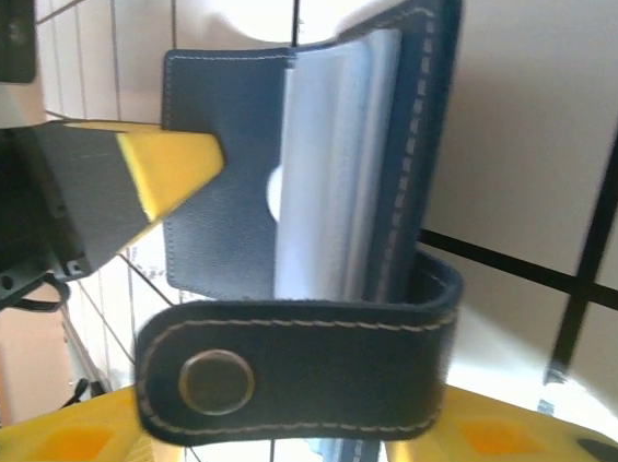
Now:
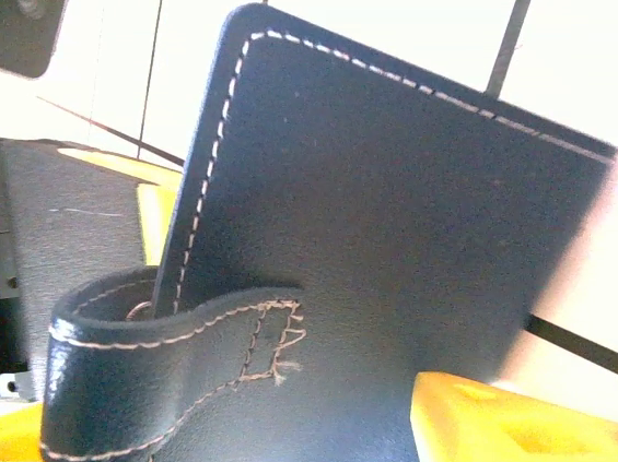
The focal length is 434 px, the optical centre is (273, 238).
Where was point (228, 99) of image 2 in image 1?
moved
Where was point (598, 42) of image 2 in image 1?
[332, 14]
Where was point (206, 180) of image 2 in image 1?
moved
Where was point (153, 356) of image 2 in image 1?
on the gripper
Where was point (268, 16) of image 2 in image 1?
moved
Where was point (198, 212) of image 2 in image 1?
moved
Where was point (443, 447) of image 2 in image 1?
on the gripper
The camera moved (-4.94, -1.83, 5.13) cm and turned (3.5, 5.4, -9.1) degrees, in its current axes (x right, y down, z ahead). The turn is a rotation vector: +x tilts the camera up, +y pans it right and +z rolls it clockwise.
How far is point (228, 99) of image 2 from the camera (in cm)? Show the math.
Match in image 1: it moved, so can't triangulate
Estimated depth ≈ 6.0 cm
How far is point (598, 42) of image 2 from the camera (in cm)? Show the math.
Match in image 1: (332, 14)
Lens distortion: small
Without the rotation = (332, 14) rotated by (-3.5, -5.4, 9.1) degrees = (321, 57)
Parallax in x = 321 − 598 = -277 px
Pixels from centre = 321 − 273 = 48 px
Depth = (focal length × move right − pixels from centre × move ahead) ÷ parallax = (434 × (-4.94) − 48 × 5.13) ÷ (-277) = (-2143.96 − 246.24) ÷ (-277) = -2390.2 ÷ (-277) = 8.6 cm
